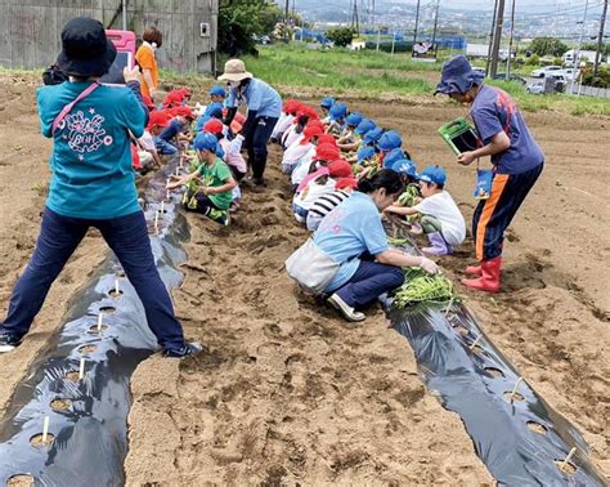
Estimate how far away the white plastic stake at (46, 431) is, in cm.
280.1
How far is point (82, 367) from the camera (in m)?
3.307
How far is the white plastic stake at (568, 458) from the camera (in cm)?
299.2
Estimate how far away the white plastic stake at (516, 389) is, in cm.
351.7
